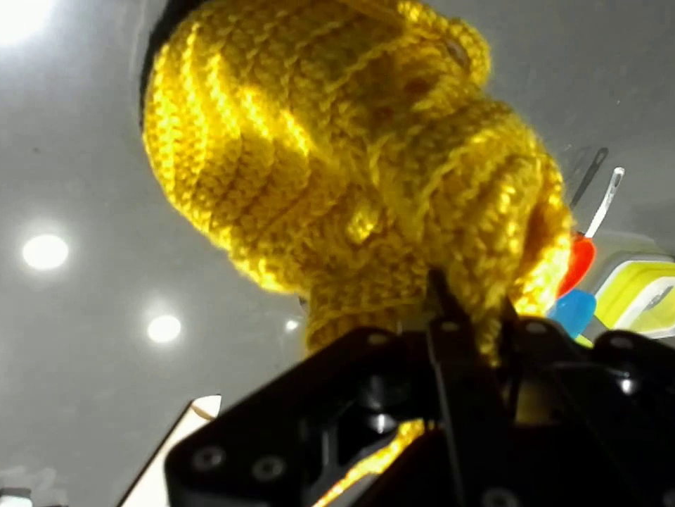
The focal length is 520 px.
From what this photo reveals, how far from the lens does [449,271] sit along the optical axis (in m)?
0.144

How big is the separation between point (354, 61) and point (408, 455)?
0.137 meters

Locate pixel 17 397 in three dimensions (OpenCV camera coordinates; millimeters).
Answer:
(-231, 105, 392)

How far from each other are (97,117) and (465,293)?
250mm

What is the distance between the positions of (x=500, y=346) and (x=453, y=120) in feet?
0.228

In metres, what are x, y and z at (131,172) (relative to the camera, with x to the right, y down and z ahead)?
(-0.126, -0.050, 0.328)

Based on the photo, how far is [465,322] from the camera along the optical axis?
129 millimetres

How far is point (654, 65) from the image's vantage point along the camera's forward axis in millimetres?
504

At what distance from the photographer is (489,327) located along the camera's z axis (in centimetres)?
13.8

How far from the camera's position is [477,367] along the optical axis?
10.2 cm

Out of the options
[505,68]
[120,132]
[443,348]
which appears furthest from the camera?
[505,68]

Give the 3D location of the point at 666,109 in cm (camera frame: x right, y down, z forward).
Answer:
(37.2, -16.3, 55.9)

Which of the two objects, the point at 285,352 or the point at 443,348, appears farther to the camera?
the point at 285,352

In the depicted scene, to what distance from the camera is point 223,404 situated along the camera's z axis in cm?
50.9

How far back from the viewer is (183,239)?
1.227 feet

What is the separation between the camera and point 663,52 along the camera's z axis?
1.632 ft

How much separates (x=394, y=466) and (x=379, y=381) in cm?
3.0

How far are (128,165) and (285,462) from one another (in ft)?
0.918

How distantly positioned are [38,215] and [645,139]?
23.63 inches

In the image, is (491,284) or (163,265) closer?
(491,284)

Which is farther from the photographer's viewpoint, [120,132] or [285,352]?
[285,352]

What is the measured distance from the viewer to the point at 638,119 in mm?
546

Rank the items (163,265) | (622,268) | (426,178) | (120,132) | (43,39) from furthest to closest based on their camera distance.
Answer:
(622,268) → (163,265) → (120,132) → (43,39) → (426,178)
